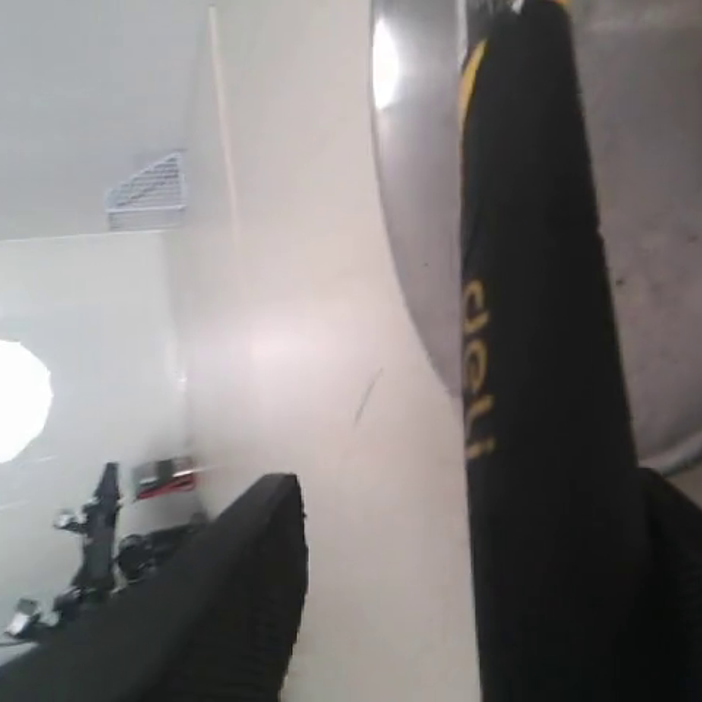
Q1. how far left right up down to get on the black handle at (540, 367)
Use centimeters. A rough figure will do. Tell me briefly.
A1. Move 1 cm right and 4 cm up to align with the black handle at (540, 367).

